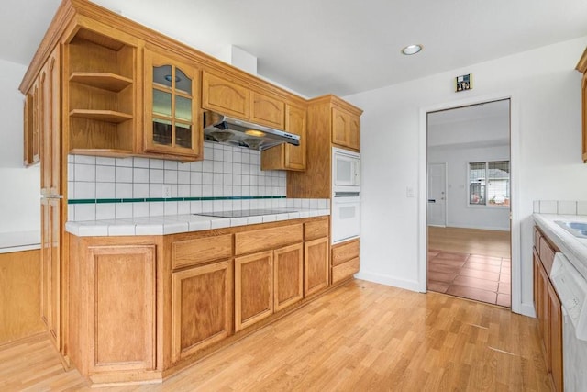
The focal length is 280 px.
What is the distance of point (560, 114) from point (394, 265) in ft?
6.97

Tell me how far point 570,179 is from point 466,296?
1.45m

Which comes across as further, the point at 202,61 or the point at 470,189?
the point at 470,189

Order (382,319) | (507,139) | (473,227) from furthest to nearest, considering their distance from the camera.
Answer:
(473,227)
(507,139)
(382,319)

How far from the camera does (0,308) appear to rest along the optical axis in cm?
213

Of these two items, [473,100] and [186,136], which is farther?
[473,100]

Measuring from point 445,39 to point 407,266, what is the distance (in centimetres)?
234

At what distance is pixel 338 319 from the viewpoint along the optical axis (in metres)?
2.54

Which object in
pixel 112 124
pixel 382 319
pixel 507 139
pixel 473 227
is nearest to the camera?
pixel 112 124

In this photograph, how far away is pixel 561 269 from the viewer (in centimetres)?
116

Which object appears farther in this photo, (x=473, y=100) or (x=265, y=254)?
(x=473, y=100)

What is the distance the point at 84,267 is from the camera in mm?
1608

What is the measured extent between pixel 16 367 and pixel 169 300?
1.16 metres

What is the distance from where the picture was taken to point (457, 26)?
2250 millimetres

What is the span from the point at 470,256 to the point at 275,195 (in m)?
3.64

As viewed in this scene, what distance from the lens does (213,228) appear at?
1908 mm

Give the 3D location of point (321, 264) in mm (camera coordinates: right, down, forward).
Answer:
(294, 723, 2992)

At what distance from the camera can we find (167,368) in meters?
1.71

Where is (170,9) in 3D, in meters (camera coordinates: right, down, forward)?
(-0.90, -1.35, 2.07)

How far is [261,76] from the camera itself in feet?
10.6

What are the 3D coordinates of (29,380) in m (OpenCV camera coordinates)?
(-1.59, 1.11, 1.72)

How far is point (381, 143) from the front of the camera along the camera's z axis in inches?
138

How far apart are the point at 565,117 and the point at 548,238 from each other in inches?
58.6
